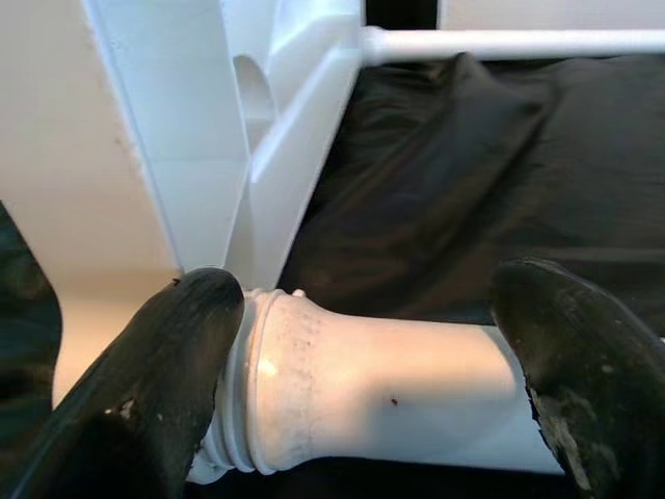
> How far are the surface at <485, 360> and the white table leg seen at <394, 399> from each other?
24 mm
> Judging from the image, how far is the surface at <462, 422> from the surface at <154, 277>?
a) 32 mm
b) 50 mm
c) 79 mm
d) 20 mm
c)
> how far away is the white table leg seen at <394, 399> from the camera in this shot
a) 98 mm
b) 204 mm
a)
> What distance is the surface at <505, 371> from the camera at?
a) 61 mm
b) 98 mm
b)
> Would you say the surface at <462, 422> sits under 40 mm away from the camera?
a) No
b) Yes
a)
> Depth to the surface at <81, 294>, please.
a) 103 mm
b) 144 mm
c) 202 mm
a)
